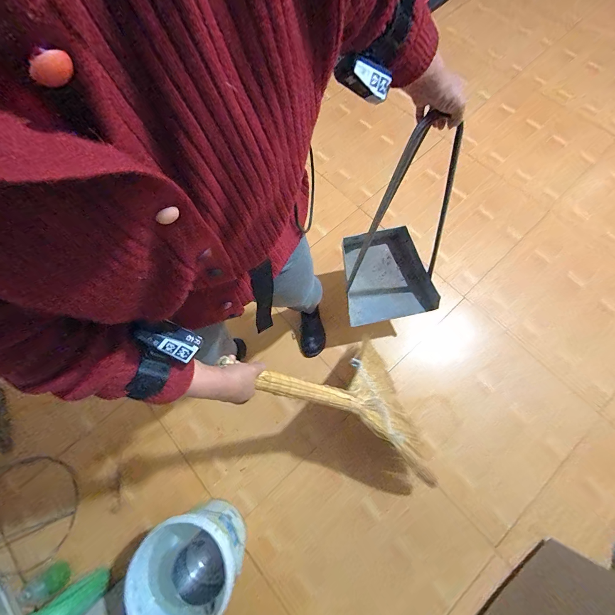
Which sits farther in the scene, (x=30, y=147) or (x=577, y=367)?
(x=577, y=367)

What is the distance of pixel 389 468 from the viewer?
104.4 centimetres

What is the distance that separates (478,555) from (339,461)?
51.5 centimetres

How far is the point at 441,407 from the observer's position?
45.69 inches

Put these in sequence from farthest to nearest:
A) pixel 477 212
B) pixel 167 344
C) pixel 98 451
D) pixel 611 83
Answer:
pixel 611 83 → pixel 477 212 → pixel 98 451 → pixel 167 344

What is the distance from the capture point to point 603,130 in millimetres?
1575

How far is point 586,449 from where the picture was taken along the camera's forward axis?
3.502ft

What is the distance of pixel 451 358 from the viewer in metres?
1.203

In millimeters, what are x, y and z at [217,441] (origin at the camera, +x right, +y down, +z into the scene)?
(-337, 501, 1121)

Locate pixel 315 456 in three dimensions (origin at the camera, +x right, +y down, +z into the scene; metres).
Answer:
(0.029, 0.524, 1.055)

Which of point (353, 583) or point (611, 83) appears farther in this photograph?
point (611, 83)

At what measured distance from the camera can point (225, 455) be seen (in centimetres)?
110.4

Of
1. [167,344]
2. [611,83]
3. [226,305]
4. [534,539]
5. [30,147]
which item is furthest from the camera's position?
[611,83]

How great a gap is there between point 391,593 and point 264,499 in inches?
19.54

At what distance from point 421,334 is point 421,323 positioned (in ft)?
0.146

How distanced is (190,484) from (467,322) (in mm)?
1226

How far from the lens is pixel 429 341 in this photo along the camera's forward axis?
49.20 inches

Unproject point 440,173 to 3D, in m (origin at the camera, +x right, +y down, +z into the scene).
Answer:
(0.626, -0.630, 1.406)

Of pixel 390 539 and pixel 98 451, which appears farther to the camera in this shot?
pixel 98 451

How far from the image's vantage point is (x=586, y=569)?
2.833 feet

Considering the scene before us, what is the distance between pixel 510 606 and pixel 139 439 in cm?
135.9

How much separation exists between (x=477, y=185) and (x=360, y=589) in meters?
1.722

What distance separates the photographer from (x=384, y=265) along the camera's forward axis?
43.45 inches
